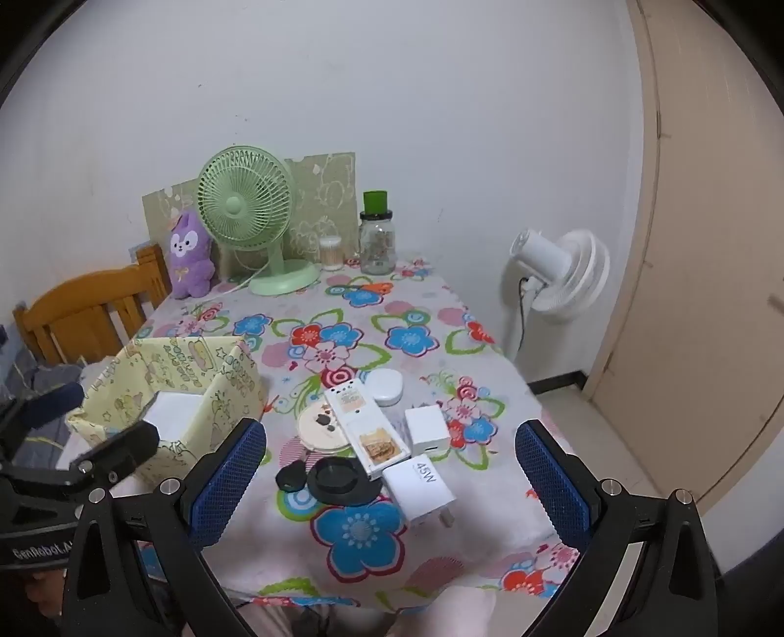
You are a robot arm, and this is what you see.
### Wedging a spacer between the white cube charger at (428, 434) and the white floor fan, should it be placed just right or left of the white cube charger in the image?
right

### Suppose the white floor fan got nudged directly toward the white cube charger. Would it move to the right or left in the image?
left

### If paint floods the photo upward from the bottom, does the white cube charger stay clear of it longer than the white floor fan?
no

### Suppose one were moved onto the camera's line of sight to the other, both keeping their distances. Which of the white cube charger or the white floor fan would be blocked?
the white floor fan

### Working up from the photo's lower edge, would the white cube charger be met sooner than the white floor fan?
yes

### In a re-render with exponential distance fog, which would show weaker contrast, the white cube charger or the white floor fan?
the white floor fan

